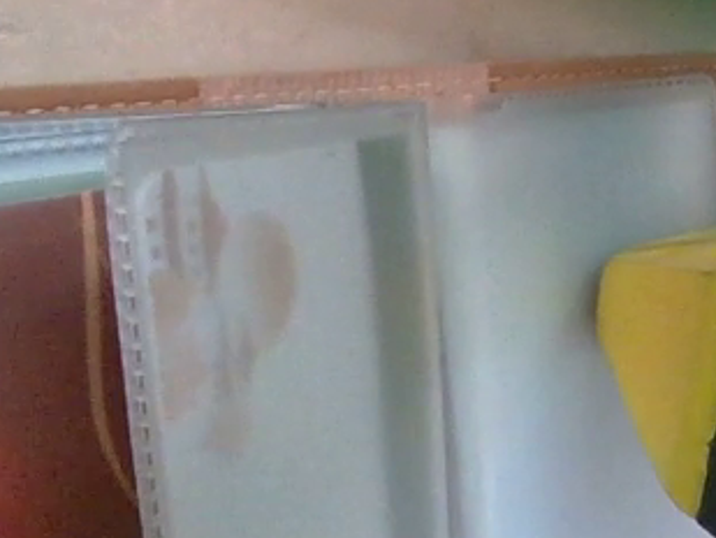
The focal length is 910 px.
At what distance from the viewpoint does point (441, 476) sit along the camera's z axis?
4.97 inches

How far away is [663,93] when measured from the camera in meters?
0.154

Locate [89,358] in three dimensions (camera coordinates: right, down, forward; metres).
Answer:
(-0.030, 0.010, 0.108)

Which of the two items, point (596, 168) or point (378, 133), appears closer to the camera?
point (378, 133)

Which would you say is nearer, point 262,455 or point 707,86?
point 262,455

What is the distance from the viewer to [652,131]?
0.153 m

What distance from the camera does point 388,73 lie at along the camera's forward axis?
13.1cm

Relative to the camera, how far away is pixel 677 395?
11.7cm

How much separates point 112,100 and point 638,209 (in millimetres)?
86

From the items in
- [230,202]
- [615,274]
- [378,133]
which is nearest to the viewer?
[230,202]

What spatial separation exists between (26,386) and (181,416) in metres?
0.025

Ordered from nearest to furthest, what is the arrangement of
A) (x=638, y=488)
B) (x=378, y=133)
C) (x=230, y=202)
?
1. (x=230, y=202)
2. (x=378, y=133)
3. (x=638, y=488)

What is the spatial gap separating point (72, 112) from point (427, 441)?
2.34 inches

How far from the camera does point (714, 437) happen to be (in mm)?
113

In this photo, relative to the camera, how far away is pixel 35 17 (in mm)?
111

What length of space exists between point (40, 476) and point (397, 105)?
0.063 metres

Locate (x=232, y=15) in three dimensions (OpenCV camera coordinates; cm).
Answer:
(-1.5, -3.2, 12.0)

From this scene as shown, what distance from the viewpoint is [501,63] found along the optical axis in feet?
0.456

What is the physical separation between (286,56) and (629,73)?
6.1 cm

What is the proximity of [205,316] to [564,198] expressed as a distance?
7.2 centimetres

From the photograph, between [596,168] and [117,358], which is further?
[596,168]

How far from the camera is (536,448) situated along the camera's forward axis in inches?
5.64

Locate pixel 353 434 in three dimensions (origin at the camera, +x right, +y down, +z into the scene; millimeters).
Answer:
(0, 19, 107)
